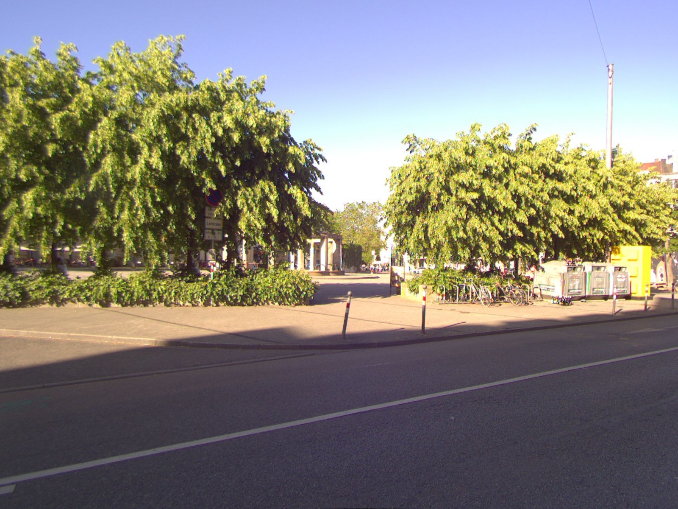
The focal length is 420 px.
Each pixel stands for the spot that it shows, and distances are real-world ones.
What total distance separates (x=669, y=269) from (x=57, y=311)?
4357cm

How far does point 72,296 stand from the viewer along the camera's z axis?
1315cm

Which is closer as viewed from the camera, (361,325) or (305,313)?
(361,325)

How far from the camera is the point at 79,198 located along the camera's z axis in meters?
12.9

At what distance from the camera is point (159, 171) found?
1229 cm

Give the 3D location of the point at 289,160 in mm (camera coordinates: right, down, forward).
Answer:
(-1621, -2978, 13970)

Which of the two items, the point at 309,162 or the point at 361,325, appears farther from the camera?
the point at 309,162

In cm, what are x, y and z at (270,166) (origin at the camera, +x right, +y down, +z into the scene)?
(-228, -286, 1423)

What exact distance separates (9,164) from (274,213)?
7.07 metres

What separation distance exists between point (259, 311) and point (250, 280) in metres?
2.11

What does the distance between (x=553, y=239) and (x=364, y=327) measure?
13963 millimetres

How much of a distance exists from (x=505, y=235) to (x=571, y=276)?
3120 mm

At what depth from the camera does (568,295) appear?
16760 mm

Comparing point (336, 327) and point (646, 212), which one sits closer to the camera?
point (336, 327)

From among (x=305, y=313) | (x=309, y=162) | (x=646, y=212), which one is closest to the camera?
(x=305, y=313)

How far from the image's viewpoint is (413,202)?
16.8 metres

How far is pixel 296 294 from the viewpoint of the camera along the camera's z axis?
46.6 feet

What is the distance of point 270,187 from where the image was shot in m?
13.4

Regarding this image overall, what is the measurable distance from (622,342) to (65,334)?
36.7ft

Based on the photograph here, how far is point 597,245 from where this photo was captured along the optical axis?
18.7m

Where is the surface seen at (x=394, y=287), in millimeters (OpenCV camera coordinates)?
(2533, 1442, 18818)

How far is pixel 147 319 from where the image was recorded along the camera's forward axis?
1040 cm

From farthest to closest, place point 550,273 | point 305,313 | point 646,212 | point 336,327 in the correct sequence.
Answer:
point 646,212, point 550,273, point 305,313, point 336,327
